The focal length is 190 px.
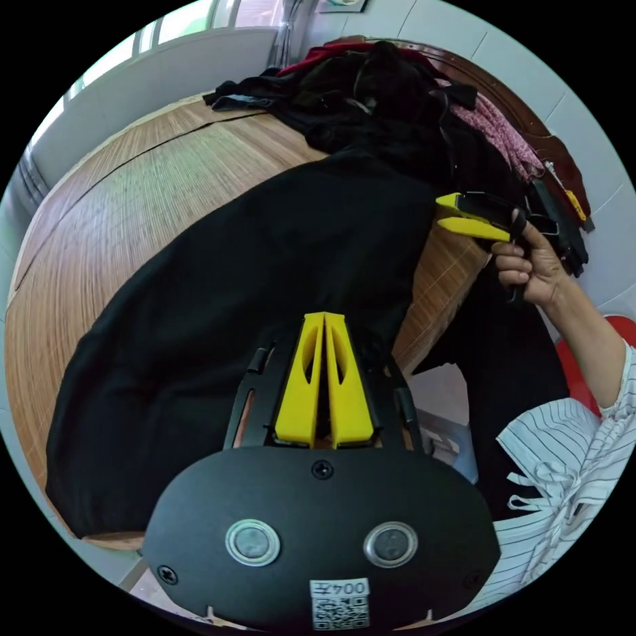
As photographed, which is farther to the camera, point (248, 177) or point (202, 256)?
point (248, 177)

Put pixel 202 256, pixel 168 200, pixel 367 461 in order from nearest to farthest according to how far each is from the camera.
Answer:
pixel 367 461, pixel 202 256, pixel 168 200

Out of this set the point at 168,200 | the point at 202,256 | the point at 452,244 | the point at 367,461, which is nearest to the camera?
the point at 367,461

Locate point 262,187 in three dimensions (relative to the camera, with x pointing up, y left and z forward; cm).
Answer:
(20.7, 8.9, 25.9)

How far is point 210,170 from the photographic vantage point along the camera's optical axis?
0.979ft

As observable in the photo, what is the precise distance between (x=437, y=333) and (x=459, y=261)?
0.582 ft

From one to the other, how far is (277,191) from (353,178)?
0.144 m

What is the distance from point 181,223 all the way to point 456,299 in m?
0.489

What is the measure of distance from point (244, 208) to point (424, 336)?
317 mm

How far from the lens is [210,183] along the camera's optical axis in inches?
11.23

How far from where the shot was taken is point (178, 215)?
0.252 metres

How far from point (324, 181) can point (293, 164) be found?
131mm

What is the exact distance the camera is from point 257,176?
0.306 m

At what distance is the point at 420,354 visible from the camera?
0.842 feet

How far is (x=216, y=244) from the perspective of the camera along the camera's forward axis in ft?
0.701

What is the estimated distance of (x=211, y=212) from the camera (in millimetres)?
239

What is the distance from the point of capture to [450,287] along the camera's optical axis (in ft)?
0.941

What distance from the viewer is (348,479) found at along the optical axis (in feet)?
0.141

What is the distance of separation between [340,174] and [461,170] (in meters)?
0.288

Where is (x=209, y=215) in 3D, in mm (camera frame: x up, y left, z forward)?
(152, 161, 234)

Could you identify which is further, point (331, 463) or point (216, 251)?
point (216, 251)

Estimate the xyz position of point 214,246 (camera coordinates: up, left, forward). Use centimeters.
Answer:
(8.9, 13.0, 21.2)

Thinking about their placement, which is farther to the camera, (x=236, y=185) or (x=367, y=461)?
(x=236, y=185)
